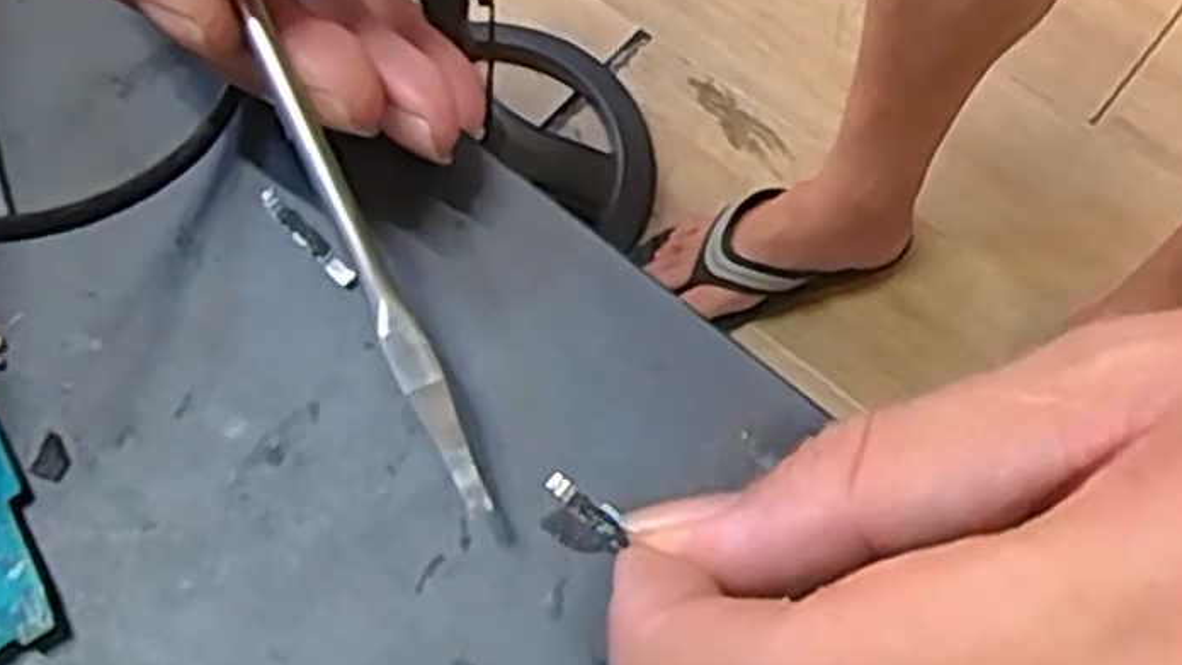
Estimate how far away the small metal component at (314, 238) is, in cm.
20.3
